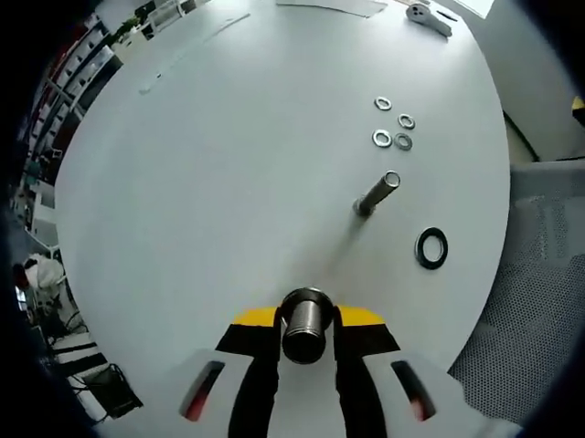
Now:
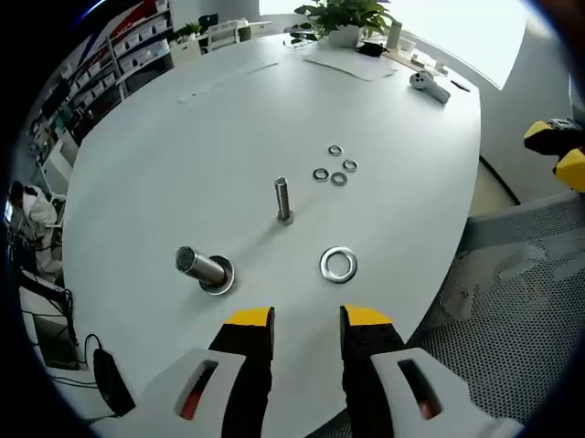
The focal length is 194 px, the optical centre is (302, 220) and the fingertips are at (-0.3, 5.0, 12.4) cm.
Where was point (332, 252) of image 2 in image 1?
[425, 236]
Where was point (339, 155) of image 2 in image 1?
[389, 110]
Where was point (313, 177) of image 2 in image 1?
[375, 145]
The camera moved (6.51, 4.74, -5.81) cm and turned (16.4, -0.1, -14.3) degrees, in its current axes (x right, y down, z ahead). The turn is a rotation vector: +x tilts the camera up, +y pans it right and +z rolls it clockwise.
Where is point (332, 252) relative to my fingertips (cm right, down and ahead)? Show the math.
In image 1: (425, 236)
Lens distortion: too large to triangulate
Depth ≈ 18.9 cm
Right of the camera = (x - centre x) * depth / focal length = (332 - 302) * 18.9 / 194 = 2.9 cm
Down from the camera = (y - centre y) * depth / focal length = (252 - 220) * 18.9 / 194 = 3.1 cm
Offset = (right, down, depth) - fingertips = (2.9, 3.1, 18.9) - (-0.3, 5.0, 12.4) = (3.2, -1.9, 6.5) cm
Between the fingers? no
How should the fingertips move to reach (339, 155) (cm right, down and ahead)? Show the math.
In image 1: (389, 110)
Lens distortion: too large to triangulate
Depth ≈ 25.0 cm
Right of the camera ≈ 5.1 cm
Down from the camera ≈ -8.9 cm
Offset = (right, down, depth) - fingertips = (5.1, -8.9, 25.0) - (-0.3, 5.0, 12.4) = (5.4, -13.9, 12.6) cm
Between the fingers? no
